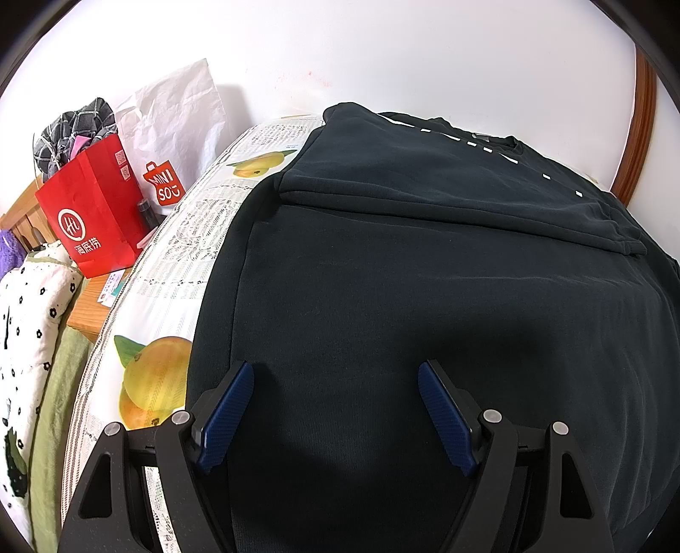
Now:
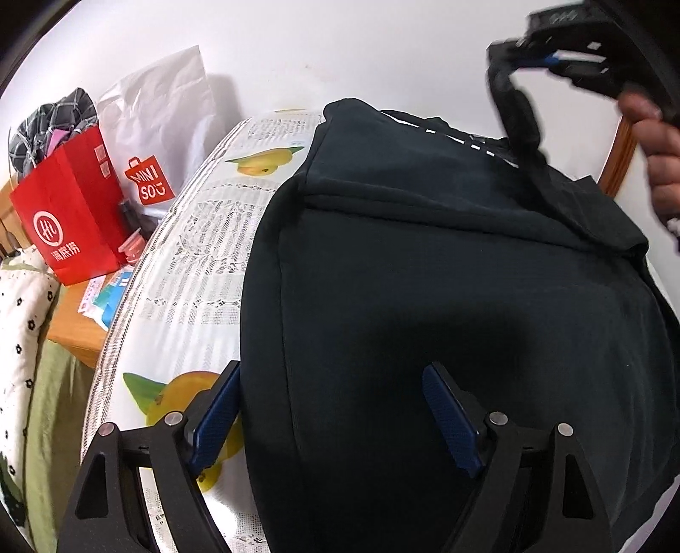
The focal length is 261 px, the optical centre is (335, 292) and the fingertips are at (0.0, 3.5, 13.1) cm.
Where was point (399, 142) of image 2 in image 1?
[389, 142]
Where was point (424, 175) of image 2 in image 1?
[405, 171]
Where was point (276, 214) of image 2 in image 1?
[251, 209]
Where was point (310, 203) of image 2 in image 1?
[286, 199]
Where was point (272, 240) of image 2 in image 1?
[244, 233]
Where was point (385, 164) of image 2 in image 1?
[365, 162]
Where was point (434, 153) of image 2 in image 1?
[423, 151]
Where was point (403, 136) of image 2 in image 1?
[394, 136]
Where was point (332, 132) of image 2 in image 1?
[323, 134]
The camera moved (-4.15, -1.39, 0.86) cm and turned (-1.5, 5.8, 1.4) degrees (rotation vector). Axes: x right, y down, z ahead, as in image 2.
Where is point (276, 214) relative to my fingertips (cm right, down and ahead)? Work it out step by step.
Match in image 1: (251, 209)
Lens distortion: too large to triangulate
Estimated depth ≈ 15.9 cm
Right of the camera ≈ -3.8 cm
Down from the camera ≈ -5.0 cm
Offset = (right, down, depth) - fingertips = (-3.8, -5.0, 15.9) - (0.0, 3.5, 13.1) = (-3.8, -8.5, 2.8) cm
If I closed now, would that point be between the fingertips? no
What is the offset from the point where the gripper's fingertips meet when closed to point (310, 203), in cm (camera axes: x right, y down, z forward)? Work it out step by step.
Match in image 1: (286, 199)
Lens distortion: small
Corrected for the turn = (286, 199) rotated by (1.5, -5.8, -1.4) degrees = (255, 190)
Disparity in x = 255 - 310 = -55 px
Pixels from centre = 255 - 335 = -80 px
Depth = (focal length · move right - pixels from centre · move ahead) / disparity = (261 · (-4.15) - (-80) · 0.86) / (-55) = (-1083.15 - (-68.8)) / (-55) = -1014.35 / (-55) = 18.4 cm
Right of the camera ≈ -1.8 cm
Down from the camera ≈ -6.6 cm
Offset = (right, down, depth) - fingertips = (-1.8, -6.6, 18.4) - (0.0, 3.5, 13.1) = (-1.8, -10.1, 5.3) cm
If I closed now, would that point be between the fingertips? no
